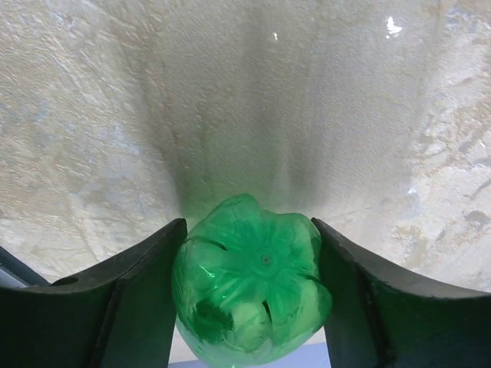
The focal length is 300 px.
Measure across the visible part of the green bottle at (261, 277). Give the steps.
Physical span ≈ 5.5 cm
Opposite edges: (173, 294), (318, 267)
Span in the image = √((318 − 173)² + (294 − 267)²) = 147 px
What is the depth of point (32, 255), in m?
0.170
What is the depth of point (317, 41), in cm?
10.0
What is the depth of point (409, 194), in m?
0.161
